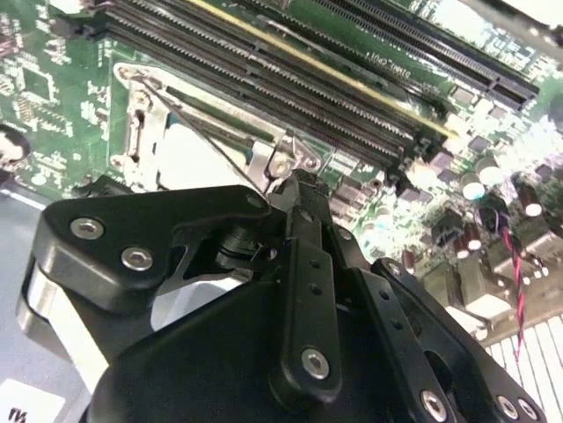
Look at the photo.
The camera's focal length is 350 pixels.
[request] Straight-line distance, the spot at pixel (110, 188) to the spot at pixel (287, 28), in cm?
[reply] About 14.0 cm apart.
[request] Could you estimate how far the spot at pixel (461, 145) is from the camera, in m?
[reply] Approximately 0.130 m.
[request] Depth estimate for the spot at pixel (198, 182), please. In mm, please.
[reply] I'd say 180 mm.
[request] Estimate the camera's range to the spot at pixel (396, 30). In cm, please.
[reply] Approximately 11.1 cm.
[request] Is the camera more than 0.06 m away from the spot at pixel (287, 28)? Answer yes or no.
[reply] Yes.
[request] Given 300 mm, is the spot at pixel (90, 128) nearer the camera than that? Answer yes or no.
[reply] Yes.
